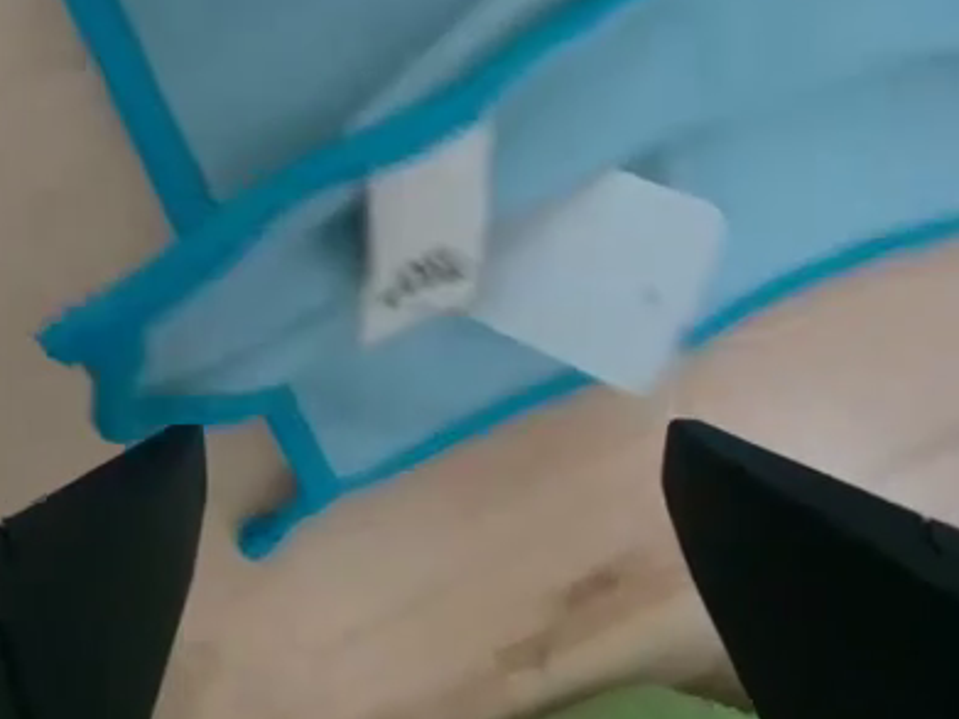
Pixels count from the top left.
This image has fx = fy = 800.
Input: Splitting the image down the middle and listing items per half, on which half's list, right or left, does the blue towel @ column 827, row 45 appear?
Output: right
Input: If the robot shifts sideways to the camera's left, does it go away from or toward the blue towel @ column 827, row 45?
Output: away from
